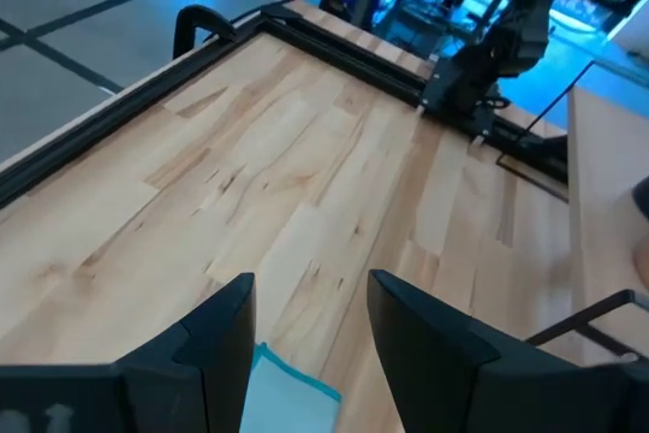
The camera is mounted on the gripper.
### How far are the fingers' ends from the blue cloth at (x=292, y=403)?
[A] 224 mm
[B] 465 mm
[A] 224 mm

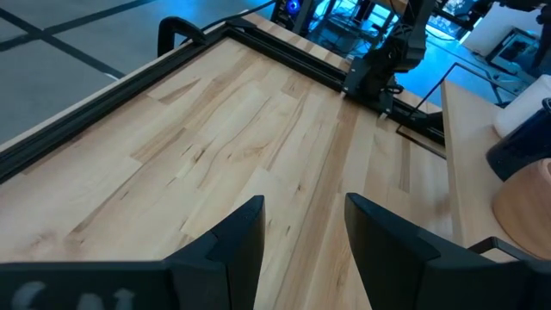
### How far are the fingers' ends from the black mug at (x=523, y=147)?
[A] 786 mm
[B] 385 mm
[B] 385 mm

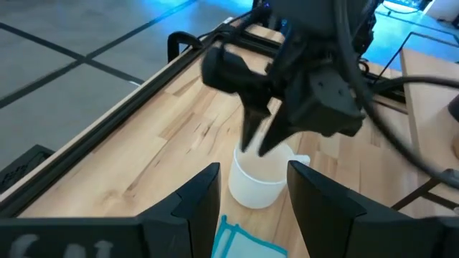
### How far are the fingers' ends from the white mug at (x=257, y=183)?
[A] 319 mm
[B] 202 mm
[B] 202 mm

